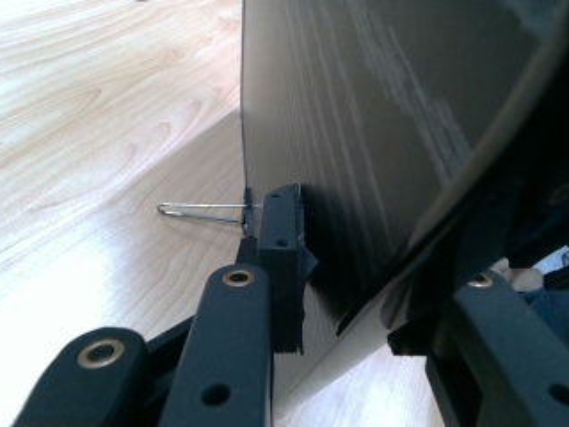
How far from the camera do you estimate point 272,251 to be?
0.084 meters

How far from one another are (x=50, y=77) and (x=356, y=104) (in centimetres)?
35.5

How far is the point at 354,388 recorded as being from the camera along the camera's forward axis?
299mm

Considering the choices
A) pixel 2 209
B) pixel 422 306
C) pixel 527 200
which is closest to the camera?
pixel 527 200

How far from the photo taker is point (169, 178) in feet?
1.084

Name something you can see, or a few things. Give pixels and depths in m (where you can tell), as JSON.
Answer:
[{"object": "thin wire clip", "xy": [201, 210]}, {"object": "sign", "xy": [379, 125], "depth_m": 0.062}]

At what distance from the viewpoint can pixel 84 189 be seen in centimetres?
29.5

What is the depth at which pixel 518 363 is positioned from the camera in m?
0.055

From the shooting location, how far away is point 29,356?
0.748 feet

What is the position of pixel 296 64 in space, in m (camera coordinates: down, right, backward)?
(-0.051, 0.004, -0.132)

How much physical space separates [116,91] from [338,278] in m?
0.345

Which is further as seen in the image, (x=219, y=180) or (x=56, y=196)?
(x=219, y=180)

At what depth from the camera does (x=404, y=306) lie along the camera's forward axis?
63 mm

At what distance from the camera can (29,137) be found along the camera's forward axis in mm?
299

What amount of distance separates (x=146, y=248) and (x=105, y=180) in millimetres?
66

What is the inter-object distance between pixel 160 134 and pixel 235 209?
0.318 feet

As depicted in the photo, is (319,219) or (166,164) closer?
(319,219)

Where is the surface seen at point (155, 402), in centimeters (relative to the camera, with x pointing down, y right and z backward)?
(3.0, -2.0, -6.1)
